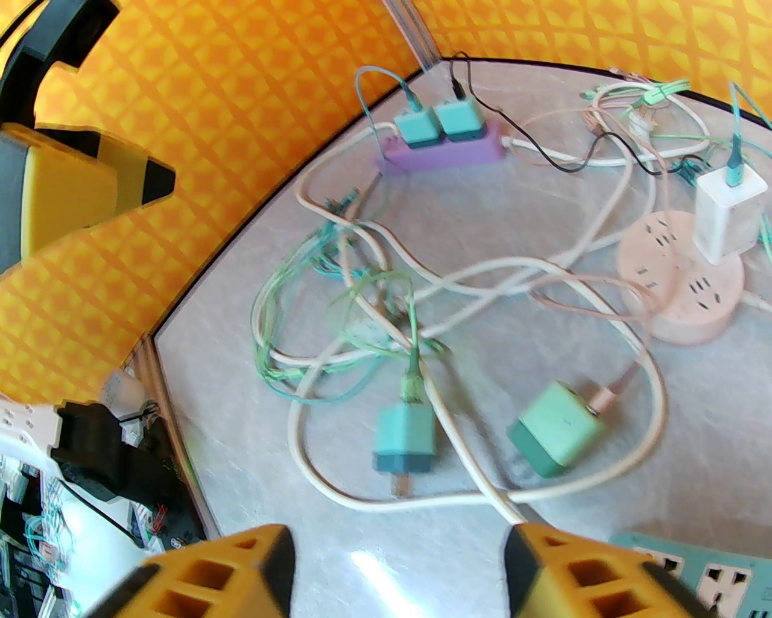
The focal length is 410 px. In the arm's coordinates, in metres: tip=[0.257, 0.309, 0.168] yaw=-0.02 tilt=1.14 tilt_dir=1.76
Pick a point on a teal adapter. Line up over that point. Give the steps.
Teal adapter: at (558, 425)
Going straight down, the gripper lands at: (508, 554)
Gap right in the image ≈ 0.042 m
Gap up in the image ≈ 0.064 m
Image right, in the arm's axes = (cos(yaw), sin(yaw)) = (cos(-0.02), sin(-0.02)) = (1.000, -0.020)
Image up, in the arm's axes = (-sin(yaw), cos(yaw)) = (0.020, 1.000)
Move = gap right · image right + gap up · image up = 0.042 · (1.000, -0.020) + 0.064 · (0.020, 1.000) = (0.043, 0.063) m
Goal = tip + move = (0.257, 0.309) + (0.043, 0.063) = (0.300, 0.372) m
Distance to move = √(0.043² + 0.063²) = 0.076 m
Lined up already (within 0.02 m)? 0.076 ≥ 0.02, so no
